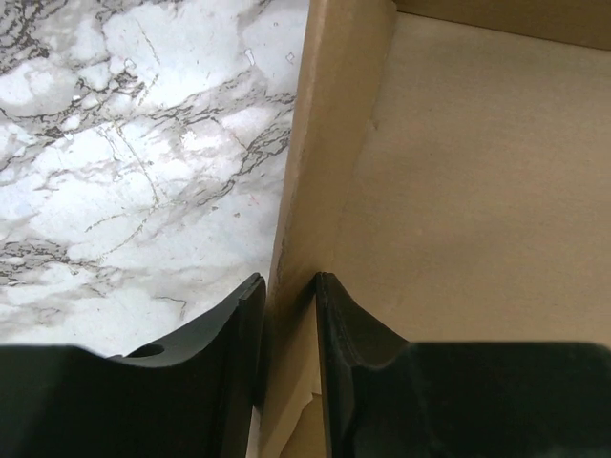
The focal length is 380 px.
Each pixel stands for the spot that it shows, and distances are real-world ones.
The vector from pixel (387, 159) to pixel (404, 165) has a length of 8 millimetres.
The range from the camera to pixel (404, 165) is 158 millimetres.
The distance from pixel (562, 55) to pixel (183, 206) is 169 millimetres.
Pixel (148, 39) is at a depth of 157 millimetres.
The distance between the camera and pixel (356, 295) comes out to 173 millimetres.
Along the camera's viewing axis, pixel (562, 55) is 142 millimetres out.
The camera sees pixel (415, 45) at a depth of 145 millimetres.
The estimated distance from pixel (356, 295) to pixel (148, 39) is 144 millimetres.
